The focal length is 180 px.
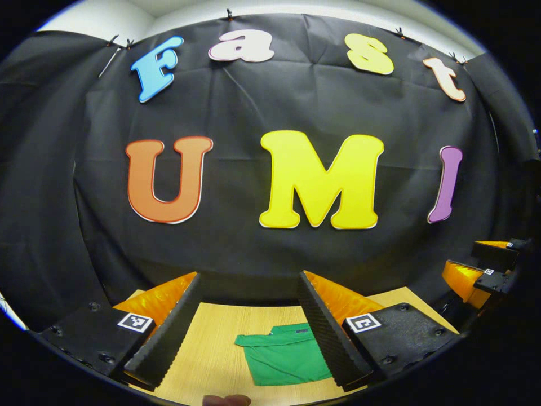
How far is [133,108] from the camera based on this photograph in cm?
20.9

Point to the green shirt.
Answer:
(283, 358)

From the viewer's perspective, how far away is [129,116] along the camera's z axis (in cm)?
21.1

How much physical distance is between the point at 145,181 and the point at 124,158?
68 millimetres

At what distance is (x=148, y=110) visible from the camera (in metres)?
0.215

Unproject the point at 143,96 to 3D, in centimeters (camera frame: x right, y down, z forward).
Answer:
(-22.6, -22.8, 20.9)

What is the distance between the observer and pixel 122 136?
21.4 centimetres

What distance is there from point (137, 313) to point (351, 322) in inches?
4.46

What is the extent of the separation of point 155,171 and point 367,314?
1.024 ft

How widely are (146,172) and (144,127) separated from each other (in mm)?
91

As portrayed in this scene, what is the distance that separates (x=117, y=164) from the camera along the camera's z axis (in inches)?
8.66

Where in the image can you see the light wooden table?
[215,344]

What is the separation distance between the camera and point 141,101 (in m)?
0.210

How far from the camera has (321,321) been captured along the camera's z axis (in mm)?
79

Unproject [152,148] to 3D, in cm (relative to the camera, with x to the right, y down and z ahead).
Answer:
(-18.7, -10.1, 22.9)

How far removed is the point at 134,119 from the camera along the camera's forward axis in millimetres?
214
